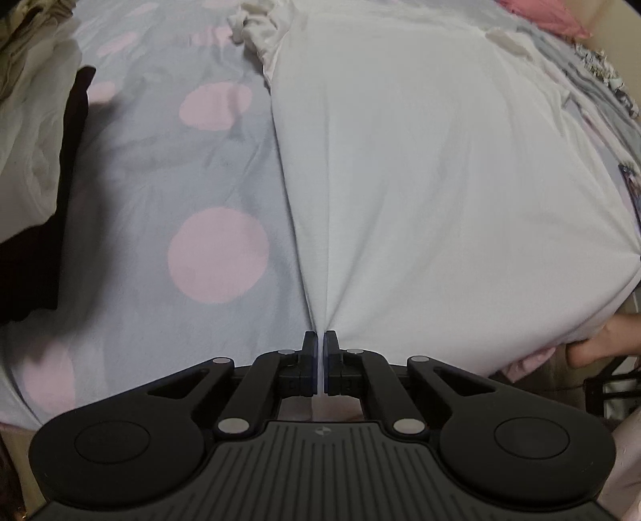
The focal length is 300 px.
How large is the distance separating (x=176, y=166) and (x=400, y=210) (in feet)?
0.581

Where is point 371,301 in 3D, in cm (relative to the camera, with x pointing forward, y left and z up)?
(17.8, -2.9, -2.0)

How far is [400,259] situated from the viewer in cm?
19.0

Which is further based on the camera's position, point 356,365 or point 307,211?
point 307,211

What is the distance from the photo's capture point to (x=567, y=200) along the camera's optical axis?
255mm

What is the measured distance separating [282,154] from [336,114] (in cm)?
7.0

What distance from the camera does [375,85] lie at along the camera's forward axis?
0.265 meters

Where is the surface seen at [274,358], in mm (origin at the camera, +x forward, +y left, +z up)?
(102, 17, -32)

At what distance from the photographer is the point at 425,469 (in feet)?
0.149

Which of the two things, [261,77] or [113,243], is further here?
[261,77]

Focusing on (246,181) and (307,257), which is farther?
(246,181)

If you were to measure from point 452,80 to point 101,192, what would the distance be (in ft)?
1.317

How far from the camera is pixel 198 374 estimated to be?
84 mm

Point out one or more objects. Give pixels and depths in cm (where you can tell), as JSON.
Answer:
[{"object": "white T-shirt", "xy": [433, 168], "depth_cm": 23.3}, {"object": "bunched sleeve", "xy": [261, 28]}]

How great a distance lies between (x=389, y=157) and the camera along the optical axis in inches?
9.14

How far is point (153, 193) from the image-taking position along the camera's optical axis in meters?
0.201

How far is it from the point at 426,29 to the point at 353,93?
0.898 feet

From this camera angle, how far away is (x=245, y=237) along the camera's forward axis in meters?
0.200
